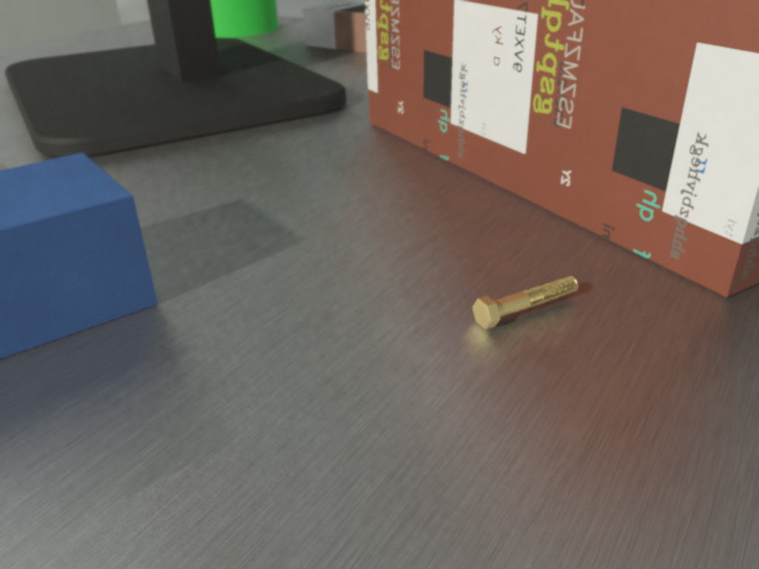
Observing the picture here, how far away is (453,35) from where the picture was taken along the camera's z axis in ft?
0.896

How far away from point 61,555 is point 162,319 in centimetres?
8.1

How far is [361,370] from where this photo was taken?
17.2 centimetres

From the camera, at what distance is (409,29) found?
299 millimetres

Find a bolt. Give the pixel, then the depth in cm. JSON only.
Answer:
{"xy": [520, 301], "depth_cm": 18.8}

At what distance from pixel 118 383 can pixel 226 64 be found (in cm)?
32.5

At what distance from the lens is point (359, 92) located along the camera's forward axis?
0.411 m

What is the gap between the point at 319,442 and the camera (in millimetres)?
150

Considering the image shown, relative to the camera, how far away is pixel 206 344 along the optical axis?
0.183 metres

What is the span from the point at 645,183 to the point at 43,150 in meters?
0.271

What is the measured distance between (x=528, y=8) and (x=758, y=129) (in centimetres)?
9.4

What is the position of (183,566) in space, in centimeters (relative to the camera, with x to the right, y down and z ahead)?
(-3.6, 5.2, 12.3)

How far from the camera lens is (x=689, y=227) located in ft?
0.658

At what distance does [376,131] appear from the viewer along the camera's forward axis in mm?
343

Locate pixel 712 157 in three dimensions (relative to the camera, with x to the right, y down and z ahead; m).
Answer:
(0.094, -0.036, 0.188)

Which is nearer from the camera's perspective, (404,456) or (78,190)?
(404,456)

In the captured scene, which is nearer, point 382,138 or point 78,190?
point 78,190

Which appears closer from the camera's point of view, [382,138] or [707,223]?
[707,223]
